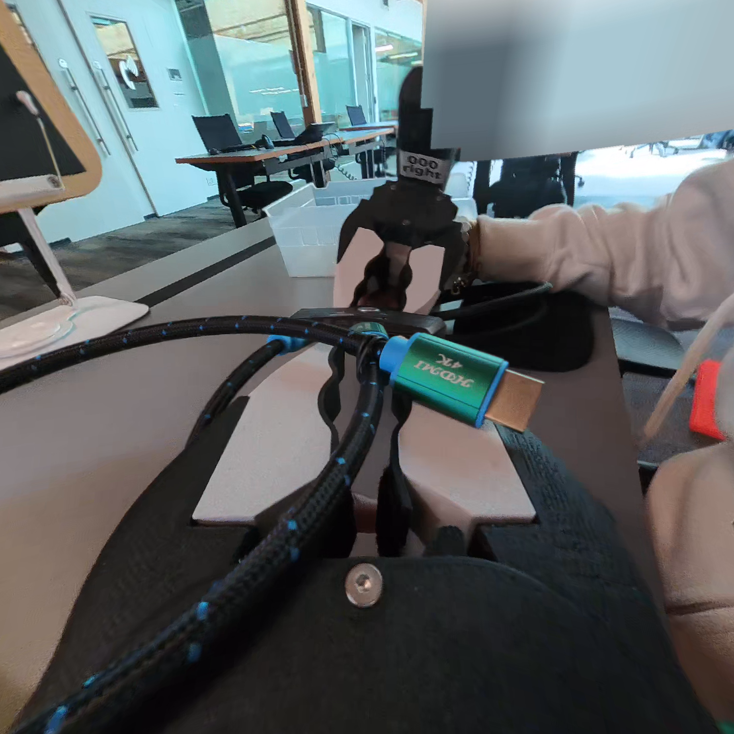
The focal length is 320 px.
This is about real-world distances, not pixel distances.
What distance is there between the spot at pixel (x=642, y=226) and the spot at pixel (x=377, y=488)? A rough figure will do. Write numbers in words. Thirty-six centimetres
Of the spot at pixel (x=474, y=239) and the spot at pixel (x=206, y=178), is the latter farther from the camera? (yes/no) Yes
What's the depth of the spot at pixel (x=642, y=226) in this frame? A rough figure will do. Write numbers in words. Thirty-one centimetres
